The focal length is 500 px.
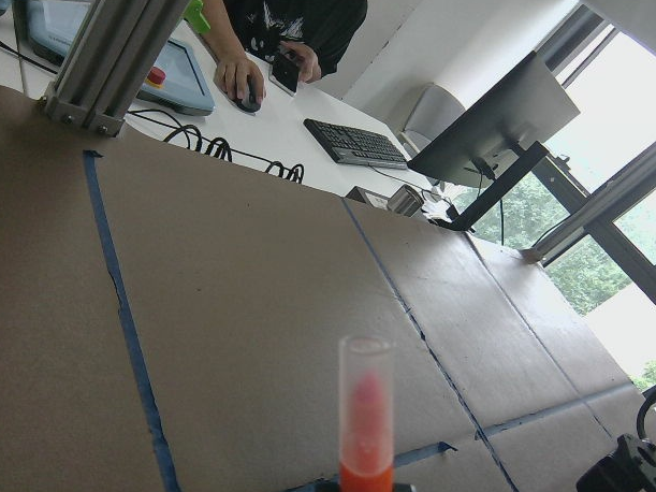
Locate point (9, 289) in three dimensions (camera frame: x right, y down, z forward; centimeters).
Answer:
(-21.1, 2.9, 33.0)

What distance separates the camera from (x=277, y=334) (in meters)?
0.472

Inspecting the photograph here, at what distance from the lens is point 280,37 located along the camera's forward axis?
1370mm

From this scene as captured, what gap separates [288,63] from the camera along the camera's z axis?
1.330 m

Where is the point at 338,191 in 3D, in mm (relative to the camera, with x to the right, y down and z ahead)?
(23, -118, 1088)

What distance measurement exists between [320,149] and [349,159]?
85 millimetres

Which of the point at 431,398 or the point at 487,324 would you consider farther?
the point at 487,324

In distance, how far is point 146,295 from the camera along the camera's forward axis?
40.2cm

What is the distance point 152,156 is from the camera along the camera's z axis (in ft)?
1.768

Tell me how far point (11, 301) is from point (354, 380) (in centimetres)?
28.0

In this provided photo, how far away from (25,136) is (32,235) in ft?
0.377

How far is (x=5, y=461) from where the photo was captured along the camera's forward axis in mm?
263

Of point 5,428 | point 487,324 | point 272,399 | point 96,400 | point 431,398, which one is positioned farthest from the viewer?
point 487,324

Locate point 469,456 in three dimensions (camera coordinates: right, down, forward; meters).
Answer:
(0.153, 0.227, 0.539)

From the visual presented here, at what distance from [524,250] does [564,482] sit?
0.809 meters

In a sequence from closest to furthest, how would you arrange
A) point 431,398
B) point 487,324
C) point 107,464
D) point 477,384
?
1. point 107,464
2. point 431,398
3. point 477,384
4. point 487,324

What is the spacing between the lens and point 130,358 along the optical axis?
354 millimetres

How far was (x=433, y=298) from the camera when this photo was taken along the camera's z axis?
29.96 inches

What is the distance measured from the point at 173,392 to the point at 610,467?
29.0 centimetres

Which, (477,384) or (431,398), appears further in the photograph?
(477,384)

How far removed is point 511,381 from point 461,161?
0.572 meters

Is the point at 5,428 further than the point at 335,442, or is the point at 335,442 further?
the point at 335,442

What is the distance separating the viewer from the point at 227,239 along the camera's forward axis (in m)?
0.524
